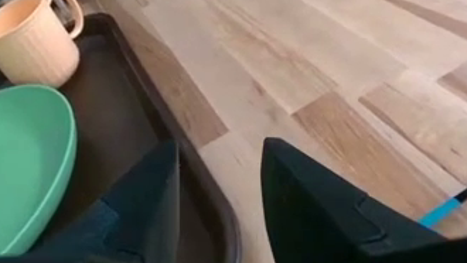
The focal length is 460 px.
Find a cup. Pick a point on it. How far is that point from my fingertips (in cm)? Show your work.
Where the fingertips would meet: pixel (217, 157), depth ≈ 10.9 cm
Cup: pixel (26, 40), depth ≈ 47.1 cm
Forward = object depth - fingertip depth = 47.1 - 10.9 = 36.2 cm
Right of the fingertips ≈ -16.2 cm
Down from the fingertips ≈ -5.9 cm
Straight-line distance = sqrt(forward^2 + right^2 + down^2) = sqrt(36.2^2 + (-16.2)^2 + (-5.9)^2) = 40.1 cm
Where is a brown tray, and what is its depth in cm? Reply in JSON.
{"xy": [126, 120], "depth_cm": 42.5}
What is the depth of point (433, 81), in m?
0.32
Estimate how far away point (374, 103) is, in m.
0.32
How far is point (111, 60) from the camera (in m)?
0.52
